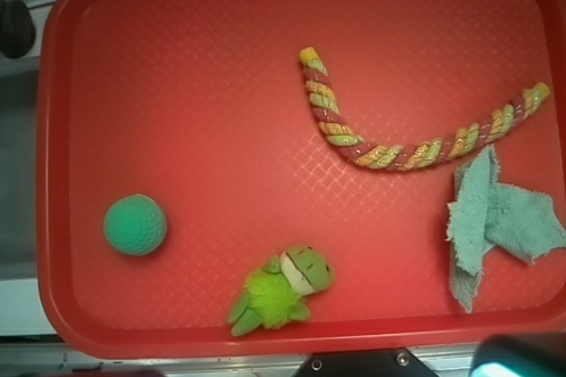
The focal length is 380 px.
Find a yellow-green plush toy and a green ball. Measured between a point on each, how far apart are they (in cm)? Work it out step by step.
Yellow-green plush toy: pixel (279, 289), depth ≈ 23.9 cm
Green ball: pixel (137, 223), depth ≈ 23.9 cm
Gap across the image ≈ 10.2 cm
Depth gap = 23.9 − 23.9 = 0.0 cm
Distance = √(gap across the image² + depth gap²) = √(10.2² + 0.0²) = 10.2 cm
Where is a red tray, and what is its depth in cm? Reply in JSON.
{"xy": [191, 100], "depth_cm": 27.3}
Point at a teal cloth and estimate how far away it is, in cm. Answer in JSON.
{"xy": [492, 226], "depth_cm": 26.2}
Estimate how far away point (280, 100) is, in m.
0.273
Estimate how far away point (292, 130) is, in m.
0.272
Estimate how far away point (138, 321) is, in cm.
26.6
